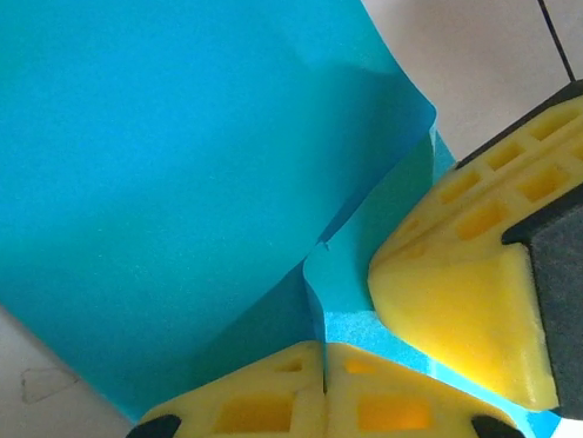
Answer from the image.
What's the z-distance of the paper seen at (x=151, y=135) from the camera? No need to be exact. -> 8 centimeters
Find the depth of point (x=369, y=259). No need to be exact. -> 11 centimeters
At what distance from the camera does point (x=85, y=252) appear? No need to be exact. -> 8 centimeters
